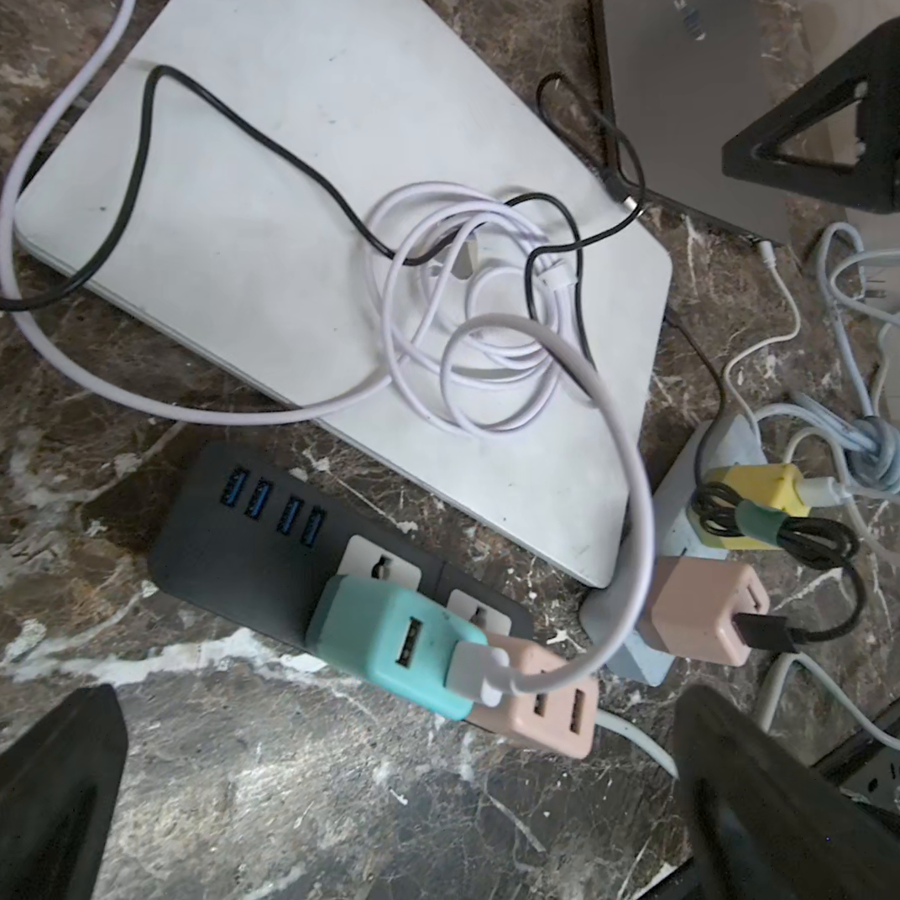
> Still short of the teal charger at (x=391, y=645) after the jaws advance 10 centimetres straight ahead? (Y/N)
N.
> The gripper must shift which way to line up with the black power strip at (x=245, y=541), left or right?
Left.
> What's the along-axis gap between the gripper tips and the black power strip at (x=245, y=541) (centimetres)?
9 centimetres.
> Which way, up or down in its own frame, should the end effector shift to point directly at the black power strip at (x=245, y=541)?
Down.
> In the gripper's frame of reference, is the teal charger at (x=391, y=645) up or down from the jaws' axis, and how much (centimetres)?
Down by 4 centimetres.
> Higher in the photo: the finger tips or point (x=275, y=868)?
The finger tips.
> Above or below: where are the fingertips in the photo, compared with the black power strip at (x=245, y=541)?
Below.
